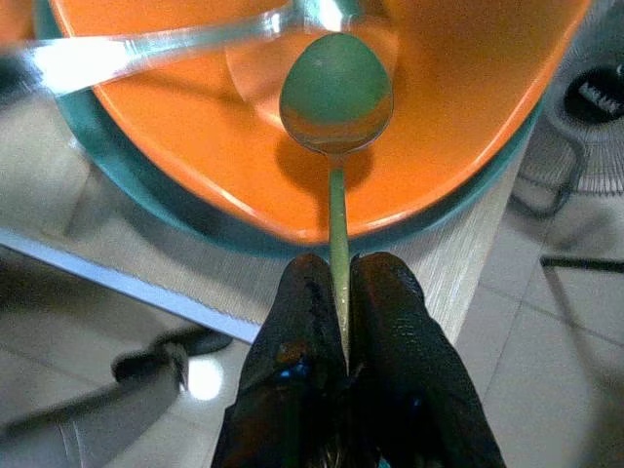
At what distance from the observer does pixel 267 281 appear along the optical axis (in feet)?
0.627

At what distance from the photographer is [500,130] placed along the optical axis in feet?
0.414

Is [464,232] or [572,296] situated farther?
[572,296]

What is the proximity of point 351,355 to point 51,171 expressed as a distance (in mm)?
187

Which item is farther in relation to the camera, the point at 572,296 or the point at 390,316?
the point at 572,296

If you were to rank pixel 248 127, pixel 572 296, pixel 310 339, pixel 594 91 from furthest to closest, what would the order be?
1. pixel 572 296
2. pixel 594 91
3. pixel 248 127
4. pixel 310 339

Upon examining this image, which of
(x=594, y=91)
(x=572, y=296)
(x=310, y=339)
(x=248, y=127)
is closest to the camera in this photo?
(x=310, y=339)

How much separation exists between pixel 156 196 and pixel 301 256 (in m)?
0.113

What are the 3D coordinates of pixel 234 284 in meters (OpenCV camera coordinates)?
(-0.037, 0.026, 0.191)

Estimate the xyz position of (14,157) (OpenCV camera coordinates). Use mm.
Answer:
(-144, -36, 192)

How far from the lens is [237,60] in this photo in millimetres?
180

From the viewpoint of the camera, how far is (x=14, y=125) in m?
0.192

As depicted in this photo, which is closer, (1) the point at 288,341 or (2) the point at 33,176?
(1) the point at 288,341

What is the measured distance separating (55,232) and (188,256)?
0.065 metres

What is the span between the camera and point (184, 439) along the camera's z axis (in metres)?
0.783

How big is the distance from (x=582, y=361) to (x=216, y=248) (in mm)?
950

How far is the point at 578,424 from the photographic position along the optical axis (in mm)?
844

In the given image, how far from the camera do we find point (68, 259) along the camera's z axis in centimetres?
19.1

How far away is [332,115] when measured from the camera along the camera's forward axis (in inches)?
5.09

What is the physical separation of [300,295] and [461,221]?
14.4 cm

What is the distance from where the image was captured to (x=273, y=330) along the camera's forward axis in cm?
6.9

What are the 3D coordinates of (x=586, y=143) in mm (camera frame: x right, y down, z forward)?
(448, -143, 642)

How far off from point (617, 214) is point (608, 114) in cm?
39.8
